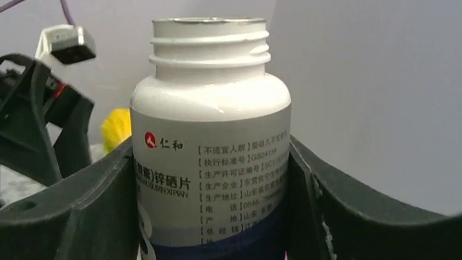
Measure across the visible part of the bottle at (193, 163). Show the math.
True size ≈ 4.6 cm
Edges: (134, 163), (288, 163)
Size in the image = 288 − 134 = 154 px
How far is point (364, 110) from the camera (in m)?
0.822
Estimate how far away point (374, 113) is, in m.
0.798
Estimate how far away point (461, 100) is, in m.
0.636
